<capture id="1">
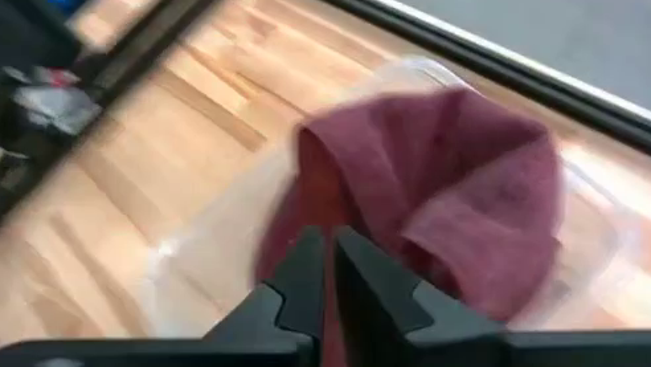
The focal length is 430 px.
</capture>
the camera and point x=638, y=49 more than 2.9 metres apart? No.
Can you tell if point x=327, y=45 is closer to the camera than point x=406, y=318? No.
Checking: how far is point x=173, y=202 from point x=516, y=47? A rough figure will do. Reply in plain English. Roughly 1.39 metres.
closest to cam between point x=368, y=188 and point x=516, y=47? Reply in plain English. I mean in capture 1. I'd say point x=368, y=188.
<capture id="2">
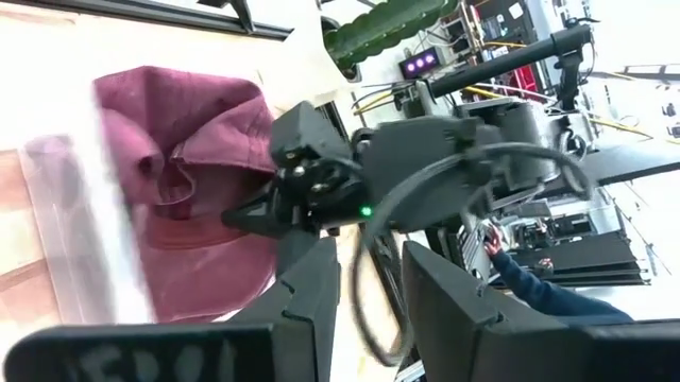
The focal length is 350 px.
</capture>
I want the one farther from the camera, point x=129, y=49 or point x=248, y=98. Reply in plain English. The farther one is point x=129, y=49.
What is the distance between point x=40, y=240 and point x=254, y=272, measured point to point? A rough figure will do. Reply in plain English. About 0.19 metres, straight-line.
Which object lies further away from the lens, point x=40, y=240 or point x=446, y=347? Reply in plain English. That would be point x=40, y=240.
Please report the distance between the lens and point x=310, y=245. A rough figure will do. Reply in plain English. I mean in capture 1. I'd estimate 0.09 metres.
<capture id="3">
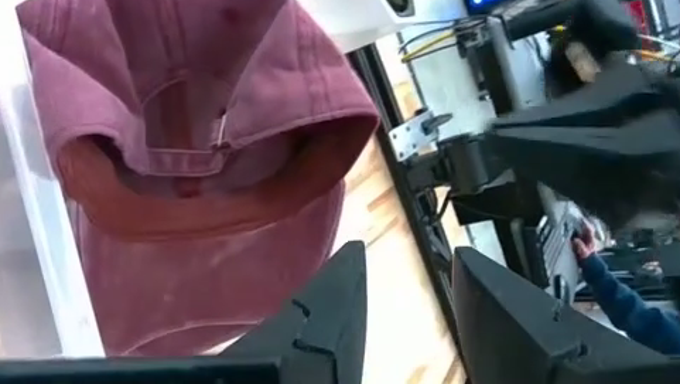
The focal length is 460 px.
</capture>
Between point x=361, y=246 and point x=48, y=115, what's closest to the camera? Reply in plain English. That's point x=361, y=246.
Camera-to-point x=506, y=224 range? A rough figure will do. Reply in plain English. The depth is 1.10 metres.
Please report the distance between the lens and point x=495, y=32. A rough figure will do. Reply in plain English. Depth: 1.11 metres.
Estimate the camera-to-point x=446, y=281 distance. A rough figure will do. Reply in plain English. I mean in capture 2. Point x=446, y=281 sits about 0.08 metres away.
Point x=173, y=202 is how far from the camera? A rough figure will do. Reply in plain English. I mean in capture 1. Approximately 0.46 metres.
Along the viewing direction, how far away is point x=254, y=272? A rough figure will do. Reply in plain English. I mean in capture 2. It's 0.37 metres away.
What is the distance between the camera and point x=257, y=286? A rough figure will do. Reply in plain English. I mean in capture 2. 0.37 metres or so.
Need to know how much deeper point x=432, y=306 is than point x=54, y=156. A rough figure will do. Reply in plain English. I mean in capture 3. The gap is 0.53 metres.
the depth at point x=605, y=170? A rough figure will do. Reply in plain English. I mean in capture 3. It's roughly 0.20 metres from the lens.
